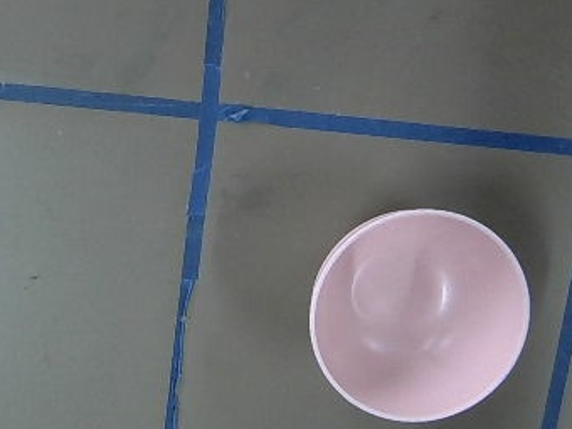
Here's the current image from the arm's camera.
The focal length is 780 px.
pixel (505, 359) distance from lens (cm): 45
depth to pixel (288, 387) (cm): 49
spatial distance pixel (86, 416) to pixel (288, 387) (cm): 13
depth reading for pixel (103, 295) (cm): 46
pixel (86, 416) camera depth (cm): 47
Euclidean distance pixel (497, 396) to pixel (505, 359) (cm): 7
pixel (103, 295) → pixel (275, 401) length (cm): 13
